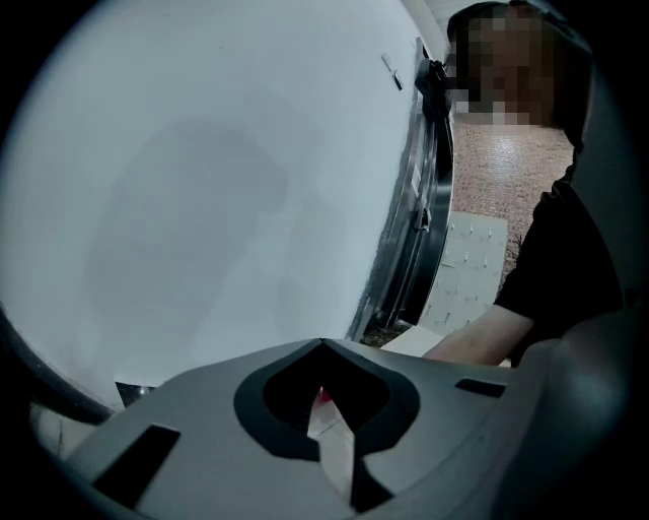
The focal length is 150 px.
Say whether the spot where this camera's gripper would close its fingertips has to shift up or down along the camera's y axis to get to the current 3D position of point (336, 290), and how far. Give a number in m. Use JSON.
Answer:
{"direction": "down", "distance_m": 0.045}

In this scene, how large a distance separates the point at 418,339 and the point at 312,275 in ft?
5.07

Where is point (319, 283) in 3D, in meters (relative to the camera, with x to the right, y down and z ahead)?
(-0.010, 0.070, 0.355)

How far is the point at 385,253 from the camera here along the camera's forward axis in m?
0.53

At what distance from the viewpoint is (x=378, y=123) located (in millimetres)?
389

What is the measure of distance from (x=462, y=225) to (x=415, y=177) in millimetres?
1318

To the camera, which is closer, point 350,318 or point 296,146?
point 296,146

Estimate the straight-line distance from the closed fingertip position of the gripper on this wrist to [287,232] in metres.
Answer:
0.20

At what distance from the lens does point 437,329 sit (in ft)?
5.11

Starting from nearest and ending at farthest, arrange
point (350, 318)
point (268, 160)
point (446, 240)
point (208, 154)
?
point (208, 154), point (268, 160), point (350, 318), point (446, 240)

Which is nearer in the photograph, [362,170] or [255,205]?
[255,205]

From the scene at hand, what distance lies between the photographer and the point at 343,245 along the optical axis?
15.08 inches

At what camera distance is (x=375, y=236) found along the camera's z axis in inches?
19.21

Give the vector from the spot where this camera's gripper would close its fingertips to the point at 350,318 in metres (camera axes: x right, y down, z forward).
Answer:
(0.082, 0.167, 0.389)

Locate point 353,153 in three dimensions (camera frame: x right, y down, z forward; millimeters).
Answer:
(73, -250, 340)

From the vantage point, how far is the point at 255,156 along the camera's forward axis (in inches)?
7.85

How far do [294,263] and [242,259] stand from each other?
10.0 cm

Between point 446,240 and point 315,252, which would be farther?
point 446,240

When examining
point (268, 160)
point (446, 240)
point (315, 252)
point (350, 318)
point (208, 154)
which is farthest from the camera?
point (446, 240)

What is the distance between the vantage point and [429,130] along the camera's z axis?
1299 millimetres

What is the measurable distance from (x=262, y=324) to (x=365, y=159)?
0.47 m

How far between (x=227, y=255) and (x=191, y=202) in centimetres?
9.0

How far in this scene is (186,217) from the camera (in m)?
0.16

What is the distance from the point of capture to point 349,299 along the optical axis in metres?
0.46

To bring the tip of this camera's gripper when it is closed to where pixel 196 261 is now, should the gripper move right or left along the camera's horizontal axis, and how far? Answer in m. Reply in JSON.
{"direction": "left", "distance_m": 0.186}

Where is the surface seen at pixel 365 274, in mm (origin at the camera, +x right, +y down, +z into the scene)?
(137, 68, 495)

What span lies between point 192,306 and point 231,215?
0.15m
